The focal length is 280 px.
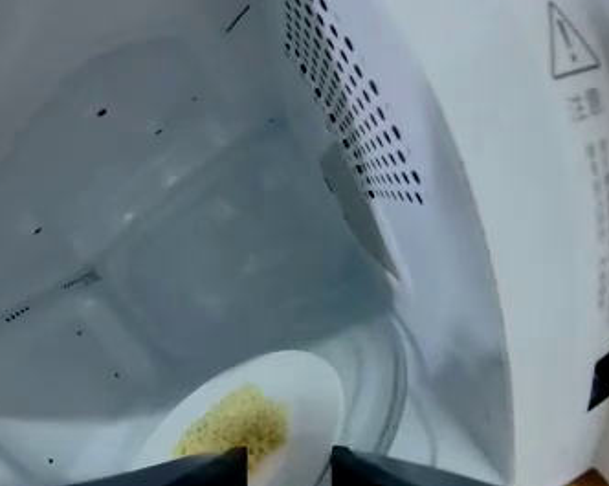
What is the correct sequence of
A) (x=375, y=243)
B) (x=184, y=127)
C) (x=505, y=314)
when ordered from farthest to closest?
(x=184, y=127), (x=375, y=243), (x=505, y=314)

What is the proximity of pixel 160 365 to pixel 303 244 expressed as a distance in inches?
9.05

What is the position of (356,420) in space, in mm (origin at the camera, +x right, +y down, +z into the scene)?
(28, 91, 122)

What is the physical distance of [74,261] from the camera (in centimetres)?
23.8

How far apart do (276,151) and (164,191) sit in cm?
11.4

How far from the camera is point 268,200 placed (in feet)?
0.93

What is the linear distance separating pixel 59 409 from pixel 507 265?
1.035ft

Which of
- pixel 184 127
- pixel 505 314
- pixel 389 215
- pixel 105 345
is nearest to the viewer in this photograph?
pixel 505 314

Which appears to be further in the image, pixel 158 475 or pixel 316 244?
pixel 316 244

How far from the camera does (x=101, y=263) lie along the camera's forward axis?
28.4cm

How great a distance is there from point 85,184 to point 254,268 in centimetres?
18.1

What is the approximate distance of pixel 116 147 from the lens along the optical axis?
0.515 ft

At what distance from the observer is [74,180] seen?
151 millimetres

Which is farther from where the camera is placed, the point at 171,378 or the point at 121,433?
the point at 171,378

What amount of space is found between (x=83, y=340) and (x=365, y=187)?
0.31 meters

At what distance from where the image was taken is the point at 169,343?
31.0 cm

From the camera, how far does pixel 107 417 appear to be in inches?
8.04

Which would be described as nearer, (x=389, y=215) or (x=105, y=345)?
(x=389, y=215)

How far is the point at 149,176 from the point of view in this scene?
21.8cm

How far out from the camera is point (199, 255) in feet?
0.96

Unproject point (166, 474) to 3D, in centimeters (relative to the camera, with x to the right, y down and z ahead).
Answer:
(-3.8, 6.1, 5.2)

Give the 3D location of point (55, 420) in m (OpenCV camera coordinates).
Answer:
(-0.220, 0.140, 0.154)

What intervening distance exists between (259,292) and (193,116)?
19.0cm
